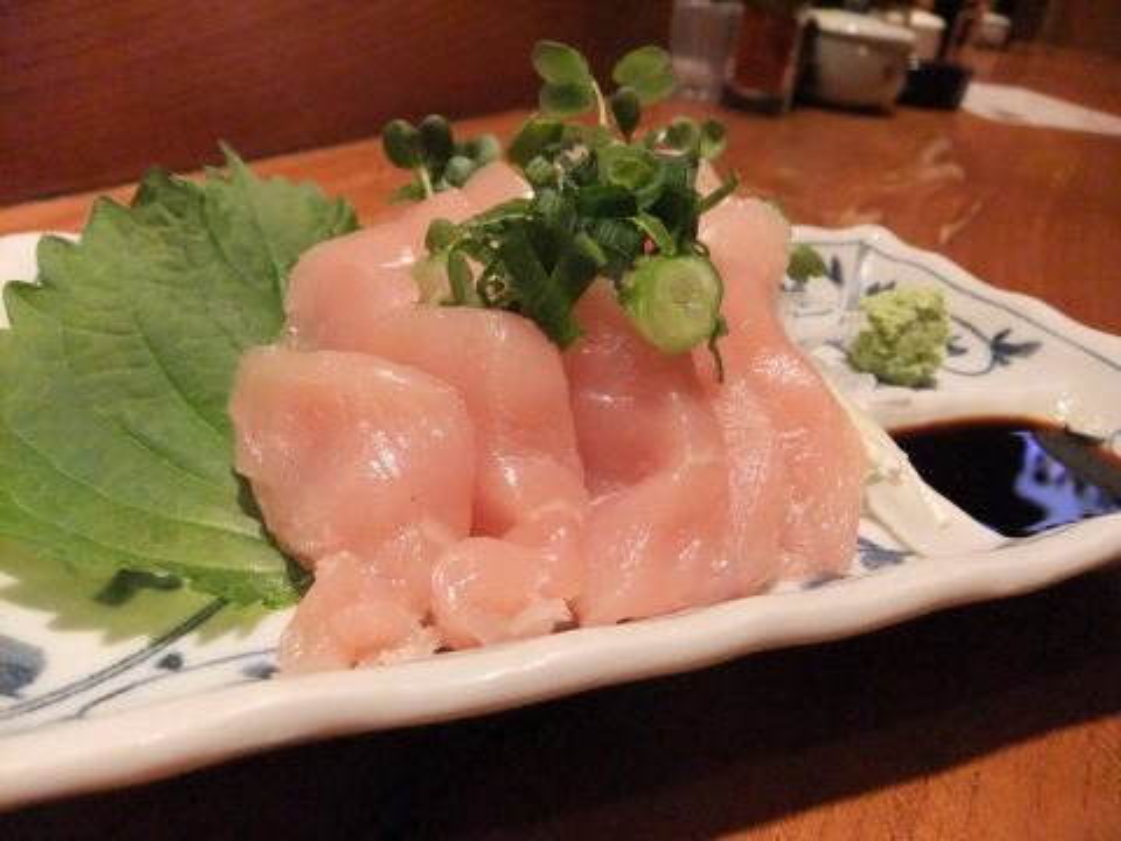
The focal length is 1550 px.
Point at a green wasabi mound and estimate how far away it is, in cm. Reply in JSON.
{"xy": [902, 337], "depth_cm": 32.0}
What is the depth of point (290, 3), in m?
0.46
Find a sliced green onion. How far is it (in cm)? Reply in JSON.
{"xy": [676, 302], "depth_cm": 24.1}
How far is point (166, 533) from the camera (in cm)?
24.4
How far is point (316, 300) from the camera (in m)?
0.27
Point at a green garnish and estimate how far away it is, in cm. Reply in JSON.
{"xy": [596, 211], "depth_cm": 24.7}
